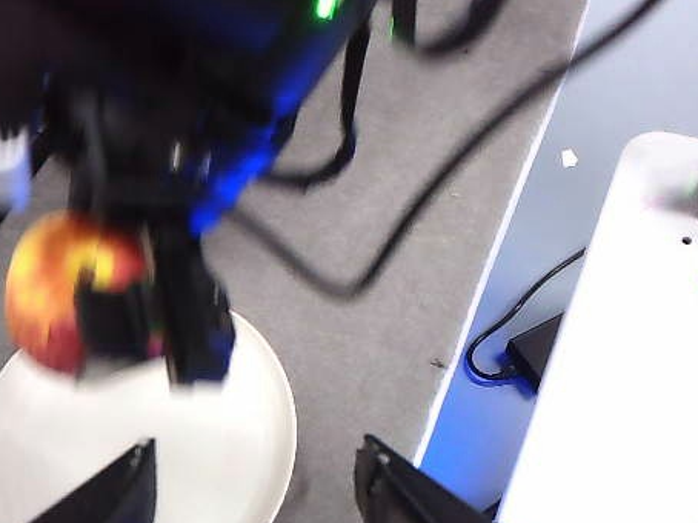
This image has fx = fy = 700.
In the camera's view, which way, right or left, should the apple at (62, 289) be pushed to move it away from the gripper?
Left
If you push the plate at (200, 480) toward the centre of the photo, on which side of it are you, right or left?
Left
